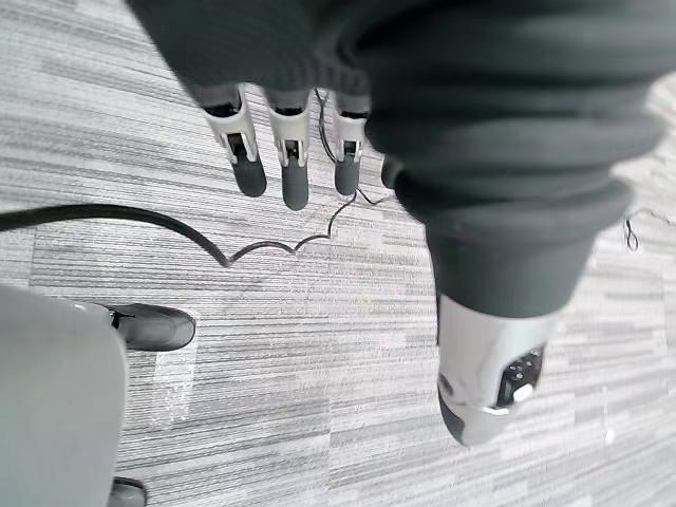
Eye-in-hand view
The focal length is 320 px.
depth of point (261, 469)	589 millimetres.
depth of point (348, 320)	684 millimetres.
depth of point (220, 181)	599 millimetres.
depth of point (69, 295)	499 millimetres.
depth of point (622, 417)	1119 millimetres.
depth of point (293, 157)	157 millimetres.
